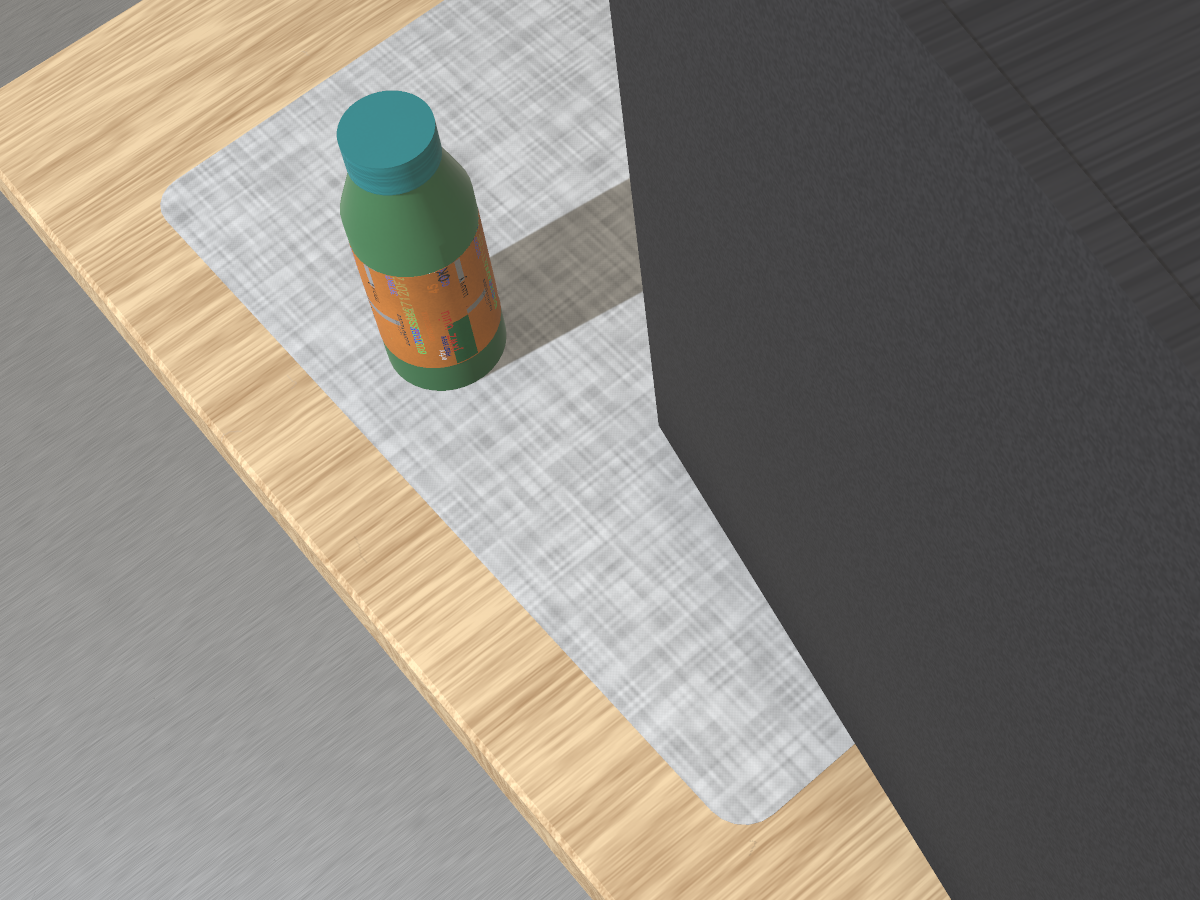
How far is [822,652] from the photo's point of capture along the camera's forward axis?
55.5 cm

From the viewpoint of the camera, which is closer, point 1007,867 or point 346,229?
point 1007,867

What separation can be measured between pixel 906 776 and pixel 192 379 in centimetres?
29.1

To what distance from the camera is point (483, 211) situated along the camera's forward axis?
68.3 cm

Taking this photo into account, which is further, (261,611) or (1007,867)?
(261,611)

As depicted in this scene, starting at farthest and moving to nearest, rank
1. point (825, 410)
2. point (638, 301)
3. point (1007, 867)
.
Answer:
point (638, 301), point (1007, 867), point (825, 410)

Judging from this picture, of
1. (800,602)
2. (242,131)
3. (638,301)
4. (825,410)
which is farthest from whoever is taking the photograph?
(242,131)

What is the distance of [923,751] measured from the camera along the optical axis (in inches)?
19.52

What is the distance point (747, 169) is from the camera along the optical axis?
1.350ft

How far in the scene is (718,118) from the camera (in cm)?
41.4

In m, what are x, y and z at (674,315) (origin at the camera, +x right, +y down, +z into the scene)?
(0.022, -0.039, 0.538)

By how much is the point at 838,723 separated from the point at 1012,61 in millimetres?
315

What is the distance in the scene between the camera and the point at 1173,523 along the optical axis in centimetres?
29.0

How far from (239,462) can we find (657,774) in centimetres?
18.5

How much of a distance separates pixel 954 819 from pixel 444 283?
231 mm

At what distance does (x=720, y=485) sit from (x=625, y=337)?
0.293 feet

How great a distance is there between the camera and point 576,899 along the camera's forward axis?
1484mm

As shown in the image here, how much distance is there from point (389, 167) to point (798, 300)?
17.5 cm

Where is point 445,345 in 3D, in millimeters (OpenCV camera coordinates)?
(-52, -35, 622)

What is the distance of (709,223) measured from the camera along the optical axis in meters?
0.46

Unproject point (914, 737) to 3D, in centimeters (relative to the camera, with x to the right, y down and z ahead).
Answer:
(8.4, 7.7, 49.8)

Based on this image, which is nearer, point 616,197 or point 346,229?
point 346,229

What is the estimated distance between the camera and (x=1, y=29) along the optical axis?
79.38 inches
